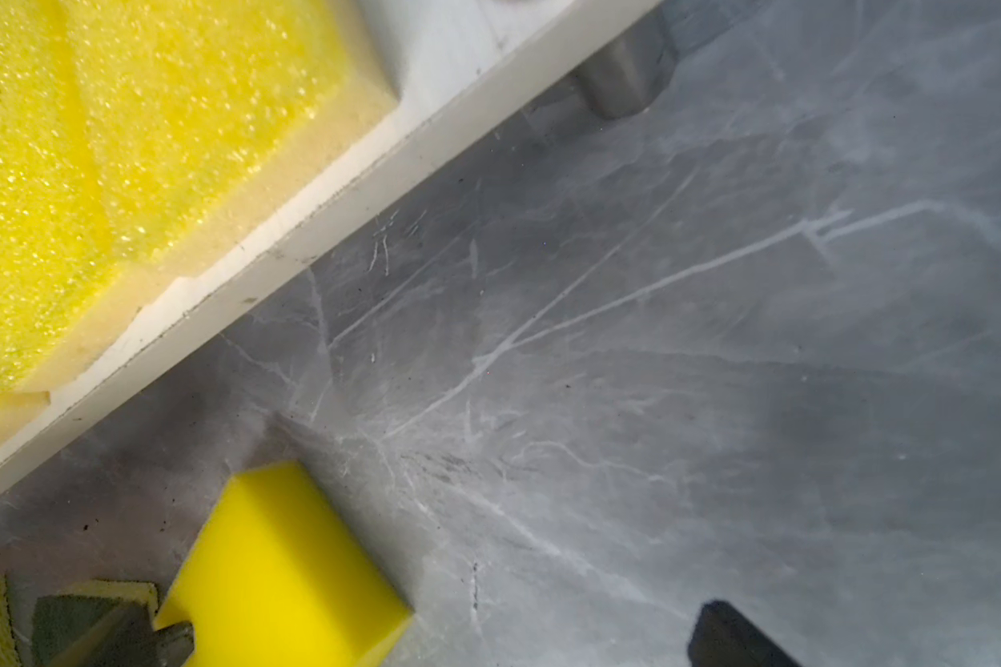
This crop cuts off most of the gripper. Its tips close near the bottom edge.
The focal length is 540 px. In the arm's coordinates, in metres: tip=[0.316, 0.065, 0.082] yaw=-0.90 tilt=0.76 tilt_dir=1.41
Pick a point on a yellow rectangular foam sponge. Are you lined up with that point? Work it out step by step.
Yellow rectangular foam sponge: pixel (232, 79)
Going straight down, the gripper lands at: (557, 527)
Gap right in the picture ≈ -0.031 m
Gap up in the picture ≈ 0.093 m
Picture right, in the arm's axes = (cos(yaw), sin(yaw)) = (cos(-0.90), sin(-0.90)) = (0.622, -0.783)
Picture up, in the arm's axes = (-sin(yaw), cos(yaw)) = (0.783, 0.622)
Move = gap right × picture right + gap up × picture up = -0.031 × (0.622, -0.783) + 0.093 × (0.783, 0.622) = (0.054, 0.082) m
Target = tip + move = (0.316, 0.065) + (0.054, 0.082) = (0.370, 0.147) m
Length of the move = √(0.054² + 0.082²) = 0.098 m
Lined up (within 0.02 m)? 0.098 ≥ 0.02, so no
